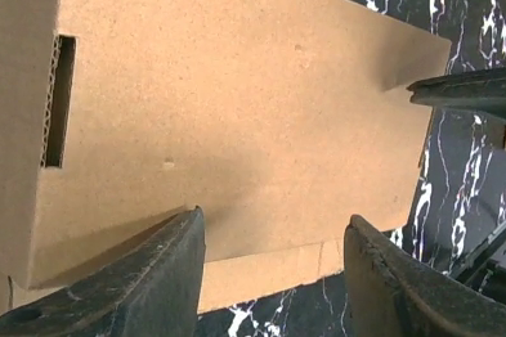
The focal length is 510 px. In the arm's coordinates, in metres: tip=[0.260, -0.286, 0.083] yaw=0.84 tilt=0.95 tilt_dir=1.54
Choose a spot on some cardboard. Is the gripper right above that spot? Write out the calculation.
Cardboard: at (161, 73)
Going straight down, the gripper lands at: (235, 209)
Gap right in the image ≈ -0.024 m
Gap up in the image ≈ 0.045 m
Image right, in the arm's axes = (cos(yaw), sin(yaw)) = (cos(0.84), sin(0.84)) = (0.667, 0.745)
Image up, in the arm's axes = (-sin(yaw), cos(yaw)) = (-0.745, 0.667)
Move = gap right · image right + gap up · image up = -0.024 · (0.667, 0.745) + 0.045 · (-0.745, 0.667) = (-0.050, 0.012) m
Goal = tip + move = (0.260, -0.286) + (-0.050, 0.012) = (0.210, -0.274) m
Distance to move = √((-0.050)² + 0.012²) = 0.051 m
Lined up (within 0.02 m)? 0.051 ≥ 0.02, so no
